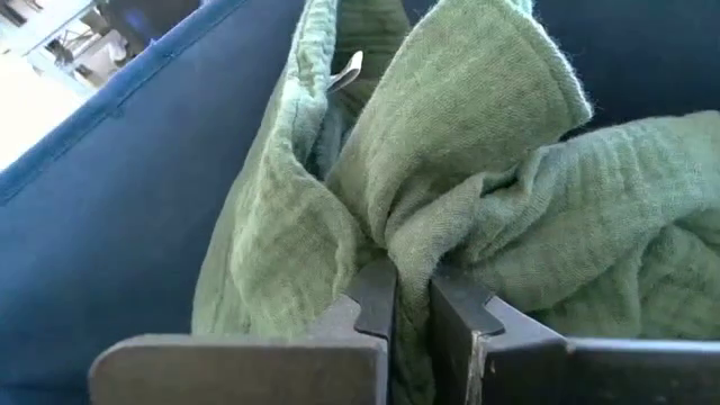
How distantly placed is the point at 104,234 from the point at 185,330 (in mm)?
76

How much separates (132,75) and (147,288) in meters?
0.110

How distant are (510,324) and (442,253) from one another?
0.028 metres

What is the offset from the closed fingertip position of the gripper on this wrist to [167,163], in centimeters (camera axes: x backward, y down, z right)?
(-7.0, -4.0, -10.7)

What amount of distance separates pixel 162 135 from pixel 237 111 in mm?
37

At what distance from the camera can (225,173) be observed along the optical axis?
191 mm

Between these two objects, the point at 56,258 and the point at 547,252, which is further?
the point at 56,258

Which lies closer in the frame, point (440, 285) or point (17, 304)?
point (440, 285)

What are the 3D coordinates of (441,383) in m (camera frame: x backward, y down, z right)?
(-0.075, 0.037, 0.016)

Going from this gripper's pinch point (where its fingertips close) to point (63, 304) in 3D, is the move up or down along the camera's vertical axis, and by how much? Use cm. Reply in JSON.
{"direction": "down", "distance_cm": 3.1}

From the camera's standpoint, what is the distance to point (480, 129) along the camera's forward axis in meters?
0.089

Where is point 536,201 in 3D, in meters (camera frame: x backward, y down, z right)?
(-0.100, -0.001, 0.048)

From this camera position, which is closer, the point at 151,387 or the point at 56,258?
the point at 151,387

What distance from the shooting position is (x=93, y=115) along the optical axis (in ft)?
0.536

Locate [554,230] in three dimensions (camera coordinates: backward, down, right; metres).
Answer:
(-0.102, 0.007, 0.054)

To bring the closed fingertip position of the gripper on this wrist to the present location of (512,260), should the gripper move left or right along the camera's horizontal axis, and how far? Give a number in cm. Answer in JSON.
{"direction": "right", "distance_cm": 3.0}

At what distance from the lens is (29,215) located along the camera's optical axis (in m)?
0.164

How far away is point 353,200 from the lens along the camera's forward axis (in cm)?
10.8

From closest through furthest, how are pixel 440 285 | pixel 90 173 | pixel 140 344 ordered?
pixel 140 344
pixel 440 285
pixel 90 173

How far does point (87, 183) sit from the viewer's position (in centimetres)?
16.9

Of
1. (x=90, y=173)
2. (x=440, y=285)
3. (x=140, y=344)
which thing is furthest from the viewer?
(x=90, y=173)

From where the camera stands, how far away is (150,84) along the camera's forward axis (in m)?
0.169

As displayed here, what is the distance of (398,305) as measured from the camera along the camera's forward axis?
0.283 feet

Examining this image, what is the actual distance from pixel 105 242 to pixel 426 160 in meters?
0.169

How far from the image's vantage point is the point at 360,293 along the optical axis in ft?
0.250

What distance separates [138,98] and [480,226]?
16.4 cm

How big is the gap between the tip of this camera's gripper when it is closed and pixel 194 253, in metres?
0.138
